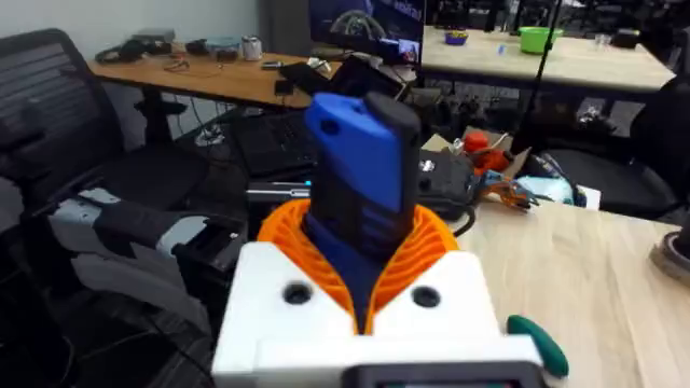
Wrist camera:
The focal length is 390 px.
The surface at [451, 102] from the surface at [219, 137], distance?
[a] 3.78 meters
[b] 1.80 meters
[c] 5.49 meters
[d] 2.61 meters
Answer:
[b] 1.80 meters
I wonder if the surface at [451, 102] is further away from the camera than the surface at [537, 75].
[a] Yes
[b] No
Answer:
[a] Yes
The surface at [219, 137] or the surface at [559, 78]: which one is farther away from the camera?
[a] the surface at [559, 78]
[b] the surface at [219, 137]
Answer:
[b] the surface at [219, 137]
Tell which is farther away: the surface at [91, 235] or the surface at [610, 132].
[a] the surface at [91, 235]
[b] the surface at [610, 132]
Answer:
[b] the surface at [610, 132]
